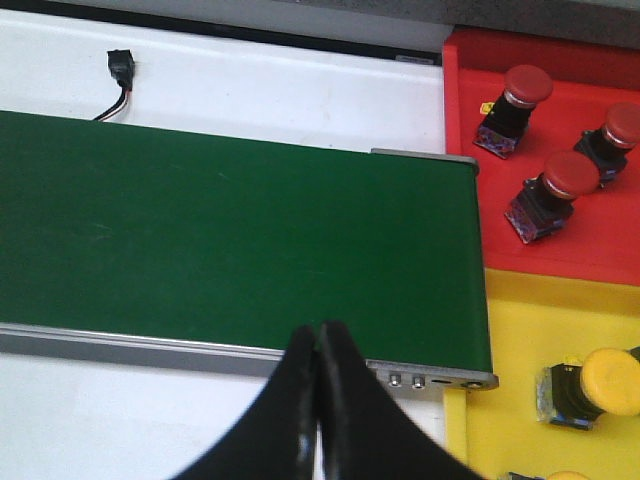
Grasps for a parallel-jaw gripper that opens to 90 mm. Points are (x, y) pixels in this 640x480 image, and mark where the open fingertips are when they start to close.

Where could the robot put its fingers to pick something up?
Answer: [[482, 92], [548, 123]]

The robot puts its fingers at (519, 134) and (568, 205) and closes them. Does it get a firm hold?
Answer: No

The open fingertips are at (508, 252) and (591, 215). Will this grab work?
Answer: No

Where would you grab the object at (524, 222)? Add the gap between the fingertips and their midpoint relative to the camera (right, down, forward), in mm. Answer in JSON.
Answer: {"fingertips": [[519, 170], [588, 218]], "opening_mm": 59, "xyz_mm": [176, -26, 370]}

